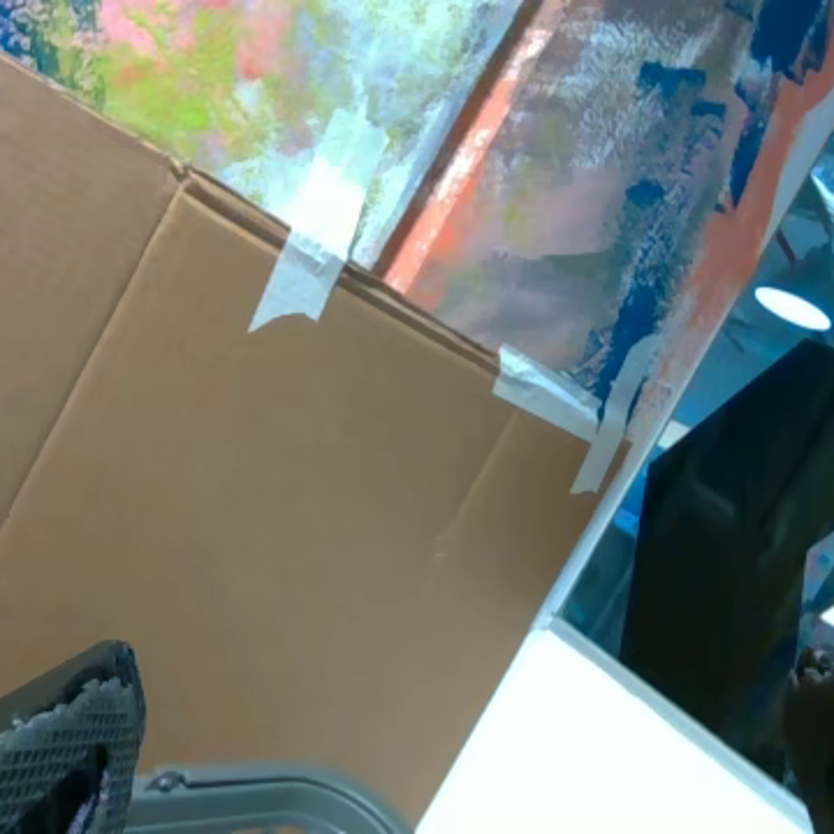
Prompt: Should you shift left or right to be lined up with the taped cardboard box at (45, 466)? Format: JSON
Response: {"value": "left"}

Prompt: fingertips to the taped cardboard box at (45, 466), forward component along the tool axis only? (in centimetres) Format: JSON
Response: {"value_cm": 32.7}

